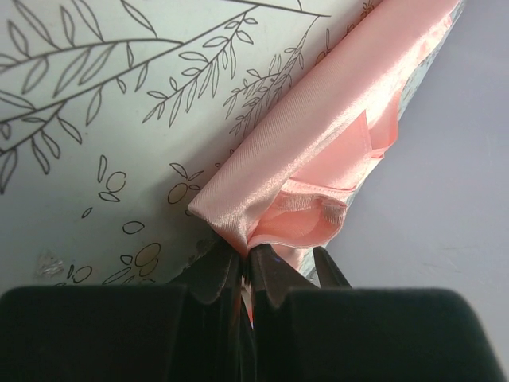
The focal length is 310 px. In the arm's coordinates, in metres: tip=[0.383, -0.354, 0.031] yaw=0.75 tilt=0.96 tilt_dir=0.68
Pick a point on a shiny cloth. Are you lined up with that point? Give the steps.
Shiny cloth: at (262, 208)
Spot straight below the gripper: (232, 223)
Error right in the image ≈ -0.002 m
Error up in the image ≈ 0.030 m
Image right, in the arm's axes = (cos(yaw), sin(yaw)) = (cos(0.75), sin(0.75)) = (0.732, 0.682)
Image up, in the arm's axes = (-sin(yaw), cos(yaw)) = (-0.682, 0.732)
Move = error right × image right + error up × image up = -0.002 × (0.732, 0.682) + 0.030 × (-0.682, 0.732) = (-0.022, 0.021) m
Target = tip + move = (0.383, -0.354) + (-0.022, 0.021) = (0.361, -0.333) m
Length of the move = √((-0.022)² + 0.021²) = 0.030 m
Lined up (within 0.02 m)? 0.030 ≥ 0.02, so no
